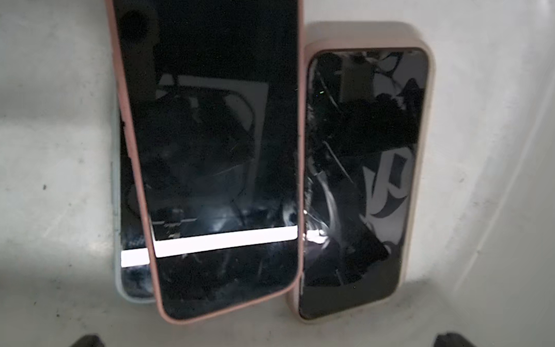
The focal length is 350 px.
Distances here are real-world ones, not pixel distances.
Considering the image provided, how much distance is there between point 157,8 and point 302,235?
0.379ft

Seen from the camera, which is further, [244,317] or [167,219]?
[244,317]

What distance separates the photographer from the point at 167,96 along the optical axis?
0.13 metres

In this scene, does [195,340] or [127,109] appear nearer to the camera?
[127,109]

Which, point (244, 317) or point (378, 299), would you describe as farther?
point (378, 299)

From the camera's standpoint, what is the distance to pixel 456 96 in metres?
0.20

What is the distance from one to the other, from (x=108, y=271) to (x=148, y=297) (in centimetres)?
2.3

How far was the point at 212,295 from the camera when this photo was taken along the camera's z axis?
0.542ft

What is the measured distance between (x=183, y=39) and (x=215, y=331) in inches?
5.69

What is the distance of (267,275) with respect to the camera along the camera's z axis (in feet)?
0.57

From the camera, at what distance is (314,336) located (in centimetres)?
21.7

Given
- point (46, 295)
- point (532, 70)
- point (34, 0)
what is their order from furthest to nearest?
point (532, 70)
point (46, 295)
point (34, 0)

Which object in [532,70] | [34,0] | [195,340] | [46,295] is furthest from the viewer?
[532,70]

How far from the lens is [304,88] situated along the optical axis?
0.515ft

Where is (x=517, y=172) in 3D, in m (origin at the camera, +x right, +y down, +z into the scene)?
(0.157, -0.001, 0.237)

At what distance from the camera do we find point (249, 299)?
0.572 ft

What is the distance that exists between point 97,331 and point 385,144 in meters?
0.17

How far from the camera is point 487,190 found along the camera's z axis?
9.28 inches

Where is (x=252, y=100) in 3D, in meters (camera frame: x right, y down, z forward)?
(-0.011, -0.028, 0.141)

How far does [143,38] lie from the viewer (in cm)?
11.7

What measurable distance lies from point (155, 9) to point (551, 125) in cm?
23.6

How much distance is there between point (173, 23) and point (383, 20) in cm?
10.4

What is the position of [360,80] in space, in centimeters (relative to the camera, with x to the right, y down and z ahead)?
(4.0, -4.2, 16.7)
